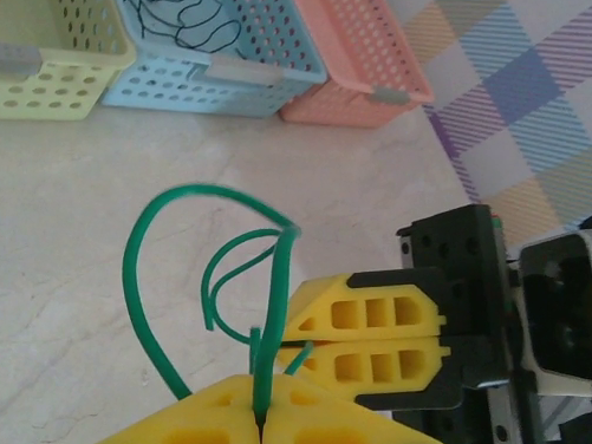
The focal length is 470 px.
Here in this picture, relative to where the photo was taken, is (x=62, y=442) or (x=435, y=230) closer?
(x=435, y=230)

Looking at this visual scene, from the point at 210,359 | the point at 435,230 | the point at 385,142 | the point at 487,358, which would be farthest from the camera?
the point at 385,142

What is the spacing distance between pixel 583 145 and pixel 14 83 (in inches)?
28.70

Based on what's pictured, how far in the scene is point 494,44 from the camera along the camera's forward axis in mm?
773

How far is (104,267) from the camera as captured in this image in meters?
0.311

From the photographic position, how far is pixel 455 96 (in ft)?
2.699

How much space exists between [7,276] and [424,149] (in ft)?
1.966

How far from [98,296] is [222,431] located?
261mm

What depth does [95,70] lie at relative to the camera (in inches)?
11.52

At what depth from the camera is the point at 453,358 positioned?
0.175 m

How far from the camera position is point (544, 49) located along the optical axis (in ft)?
2.381

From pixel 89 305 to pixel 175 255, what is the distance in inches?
3.09

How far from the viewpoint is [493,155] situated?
2.585ft

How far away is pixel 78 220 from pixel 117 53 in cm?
11.8

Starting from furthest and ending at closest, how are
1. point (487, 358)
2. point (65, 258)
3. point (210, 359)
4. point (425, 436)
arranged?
point (210, 359)
point (65, 258)
point (487, 358)
point (425, 436)

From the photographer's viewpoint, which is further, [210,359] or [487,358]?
[210,359]

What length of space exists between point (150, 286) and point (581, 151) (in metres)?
0.658

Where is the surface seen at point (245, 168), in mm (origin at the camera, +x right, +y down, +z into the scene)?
(-49, -52, 445)

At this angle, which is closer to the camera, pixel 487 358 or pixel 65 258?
pixel 487 358

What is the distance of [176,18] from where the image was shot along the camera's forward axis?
469 mm

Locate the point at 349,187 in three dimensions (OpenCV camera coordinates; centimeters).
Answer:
(6.1, -4.0, 54.4)

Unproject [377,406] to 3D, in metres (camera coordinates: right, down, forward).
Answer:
(0.030, 0.067, 0.171)

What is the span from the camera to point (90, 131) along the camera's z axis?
349 mm
